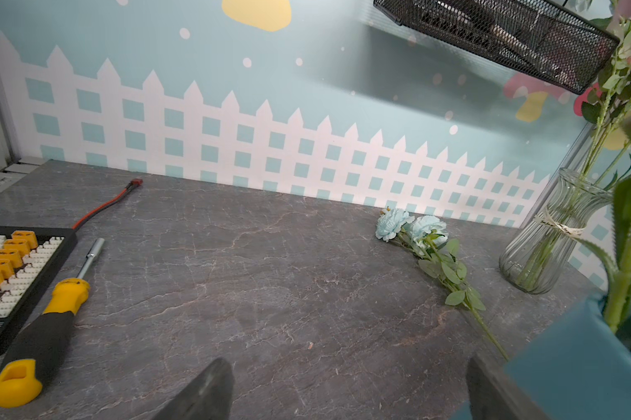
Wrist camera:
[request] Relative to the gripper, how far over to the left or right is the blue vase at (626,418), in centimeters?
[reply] right by 10.8
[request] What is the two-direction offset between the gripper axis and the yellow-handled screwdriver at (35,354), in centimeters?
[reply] left by 23.7, down by 9.5
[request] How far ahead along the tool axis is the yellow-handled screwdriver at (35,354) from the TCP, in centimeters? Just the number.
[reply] 8.2
